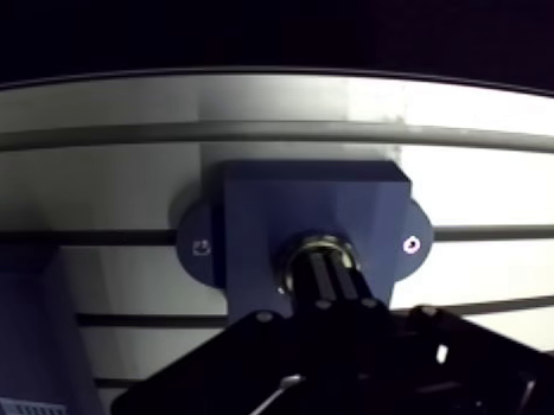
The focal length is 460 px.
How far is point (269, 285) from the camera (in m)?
0.191
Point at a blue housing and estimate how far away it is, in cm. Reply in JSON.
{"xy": [254, 214], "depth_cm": 17.7}
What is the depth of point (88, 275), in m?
0.218
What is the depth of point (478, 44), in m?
0.170
